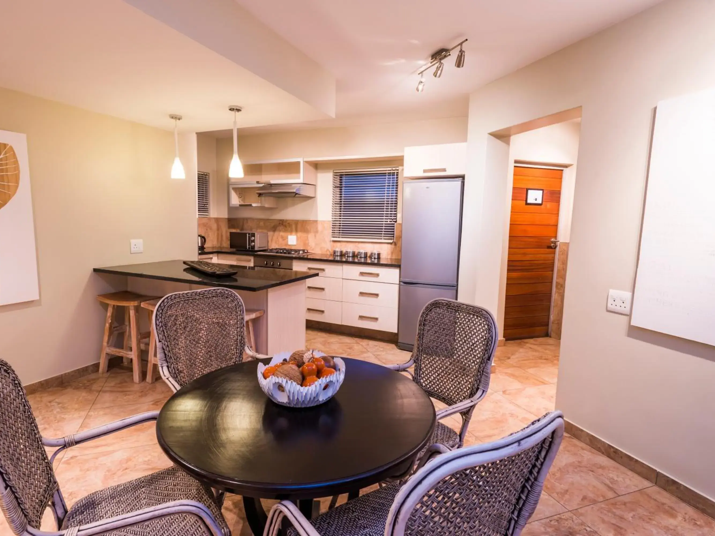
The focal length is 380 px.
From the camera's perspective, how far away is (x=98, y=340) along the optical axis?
10.8 ft

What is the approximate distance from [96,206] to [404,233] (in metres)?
2.82

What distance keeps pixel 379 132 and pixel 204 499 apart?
417 cm

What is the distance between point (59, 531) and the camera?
42.3 inches

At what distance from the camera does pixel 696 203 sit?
1.87 metres

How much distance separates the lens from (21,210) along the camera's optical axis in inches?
103

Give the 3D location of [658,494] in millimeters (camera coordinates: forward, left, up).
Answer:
(2025, -1541, -1167)

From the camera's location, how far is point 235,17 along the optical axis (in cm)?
203

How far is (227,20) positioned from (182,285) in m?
2.09

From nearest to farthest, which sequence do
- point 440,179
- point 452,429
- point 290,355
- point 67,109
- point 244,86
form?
point 290,355
point 452,429
point 244,86
point 67,109
point 440,179

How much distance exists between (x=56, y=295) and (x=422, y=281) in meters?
3.20

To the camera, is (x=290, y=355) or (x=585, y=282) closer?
(x=290, y=355)

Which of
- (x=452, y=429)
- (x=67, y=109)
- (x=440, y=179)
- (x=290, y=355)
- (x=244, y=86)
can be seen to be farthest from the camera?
(x=440, y=179)

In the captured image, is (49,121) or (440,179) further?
(440,179)

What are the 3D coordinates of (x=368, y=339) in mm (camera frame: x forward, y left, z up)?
(4478, -122, -841)

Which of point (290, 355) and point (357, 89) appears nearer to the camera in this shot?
point (290, 355)

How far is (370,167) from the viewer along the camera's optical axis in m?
4.82

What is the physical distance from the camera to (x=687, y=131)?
6.22 ft

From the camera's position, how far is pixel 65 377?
119 inches

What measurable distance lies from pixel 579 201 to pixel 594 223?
0.19 metres

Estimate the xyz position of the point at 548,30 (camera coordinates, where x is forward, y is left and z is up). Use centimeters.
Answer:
(235, -114, 143)

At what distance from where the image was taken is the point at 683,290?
1930mm

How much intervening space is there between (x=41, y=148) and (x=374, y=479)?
130 inches
